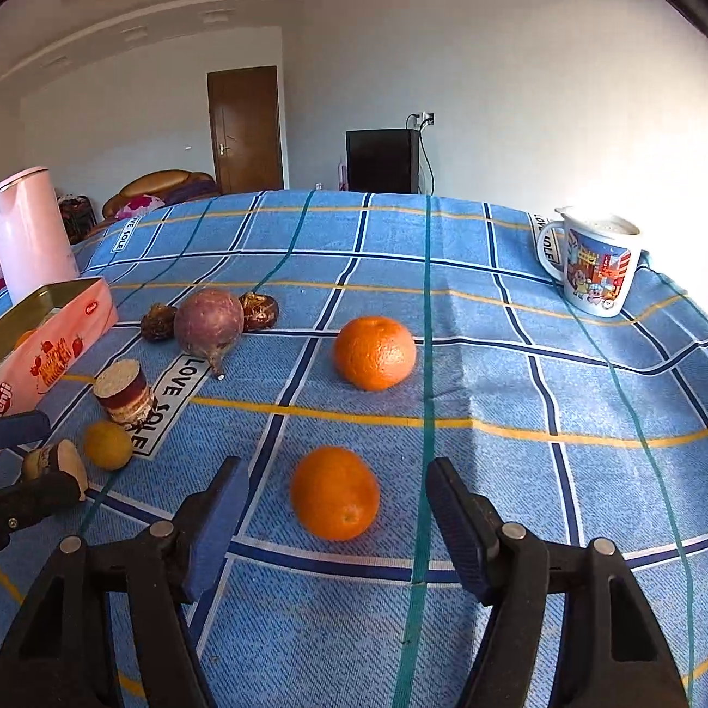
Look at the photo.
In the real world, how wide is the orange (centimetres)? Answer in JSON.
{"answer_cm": 3.4}
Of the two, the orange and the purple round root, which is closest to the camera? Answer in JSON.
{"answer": "orange"}
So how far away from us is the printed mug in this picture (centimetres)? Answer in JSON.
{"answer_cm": 23.2}
